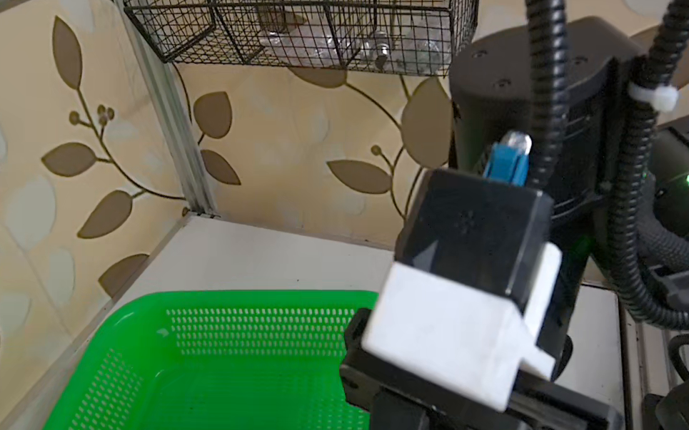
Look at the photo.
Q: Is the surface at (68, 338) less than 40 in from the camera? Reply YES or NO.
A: YES
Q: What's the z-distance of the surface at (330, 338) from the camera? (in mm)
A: 585 mm
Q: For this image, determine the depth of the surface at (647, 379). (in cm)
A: 54.3 cm
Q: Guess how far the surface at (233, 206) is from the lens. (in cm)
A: 92.0 cm
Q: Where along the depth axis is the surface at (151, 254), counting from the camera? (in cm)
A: 82.3 cm
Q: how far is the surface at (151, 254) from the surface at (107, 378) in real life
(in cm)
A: 31.5 cm
